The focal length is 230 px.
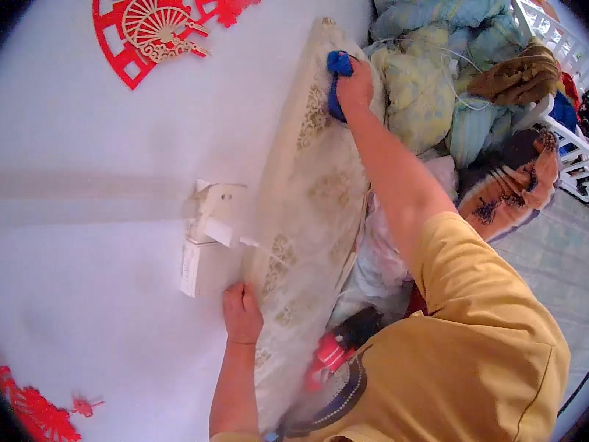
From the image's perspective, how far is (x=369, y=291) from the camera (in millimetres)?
876

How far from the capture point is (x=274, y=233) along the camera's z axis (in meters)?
0.438

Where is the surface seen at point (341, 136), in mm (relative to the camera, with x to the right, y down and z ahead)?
(103, -190, 476)

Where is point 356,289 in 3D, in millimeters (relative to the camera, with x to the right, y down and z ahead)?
(256, 286, 893)

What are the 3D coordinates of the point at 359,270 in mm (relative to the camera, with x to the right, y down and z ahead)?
(260, 196, 865)

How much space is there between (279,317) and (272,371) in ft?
0.803

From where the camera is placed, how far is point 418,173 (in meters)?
0.307

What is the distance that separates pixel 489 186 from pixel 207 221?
28.04 inches

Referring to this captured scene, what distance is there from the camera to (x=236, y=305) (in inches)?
15.65

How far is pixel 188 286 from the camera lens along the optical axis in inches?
12.19

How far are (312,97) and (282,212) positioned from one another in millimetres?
232

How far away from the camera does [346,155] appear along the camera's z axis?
1.673 feet

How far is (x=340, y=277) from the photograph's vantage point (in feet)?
2.607

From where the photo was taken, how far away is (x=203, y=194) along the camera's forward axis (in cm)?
28.9

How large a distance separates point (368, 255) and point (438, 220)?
620 mm

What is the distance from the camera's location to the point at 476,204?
19.28 inches
